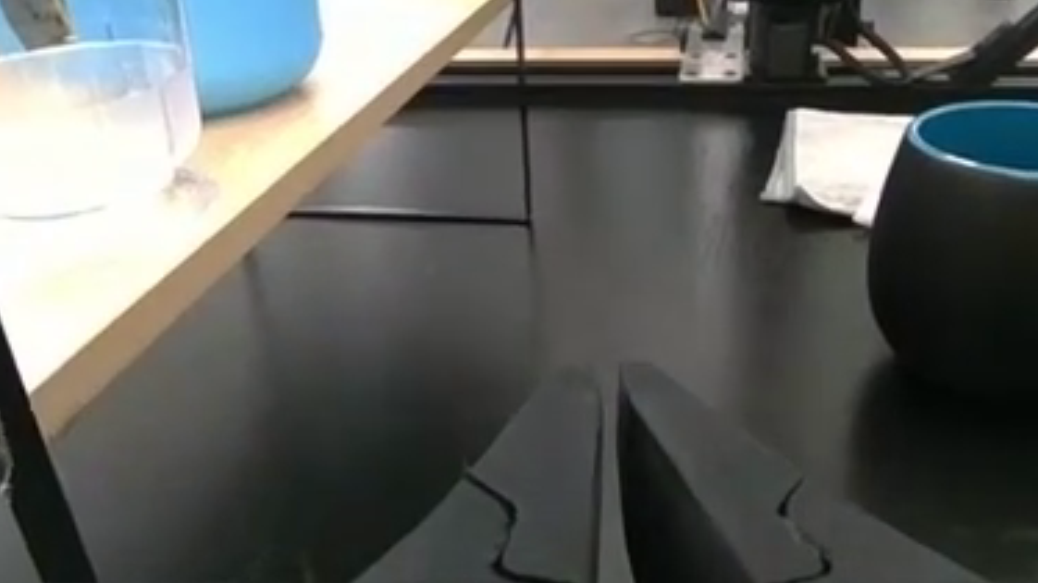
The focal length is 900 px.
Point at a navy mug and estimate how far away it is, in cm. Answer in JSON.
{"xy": [1014, 229], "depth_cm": 32.7}
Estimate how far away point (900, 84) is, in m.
0.704
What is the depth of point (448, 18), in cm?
44.1
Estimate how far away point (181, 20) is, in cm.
22.6
